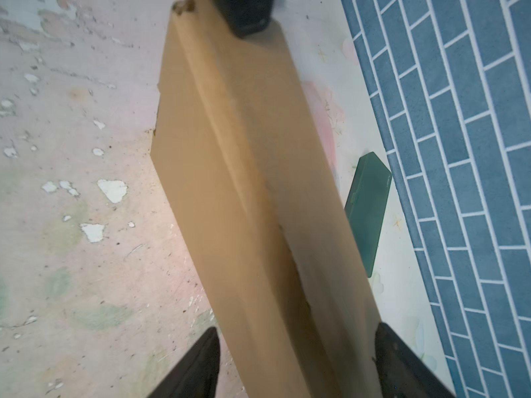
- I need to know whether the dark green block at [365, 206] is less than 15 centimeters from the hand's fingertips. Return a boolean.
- False
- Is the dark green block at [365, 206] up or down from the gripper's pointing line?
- Down.
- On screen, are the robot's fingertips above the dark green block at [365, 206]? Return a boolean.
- False.
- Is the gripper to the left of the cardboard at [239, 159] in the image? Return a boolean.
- False
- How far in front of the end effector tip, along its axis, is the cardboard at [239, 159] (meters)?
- 0.019 meters.
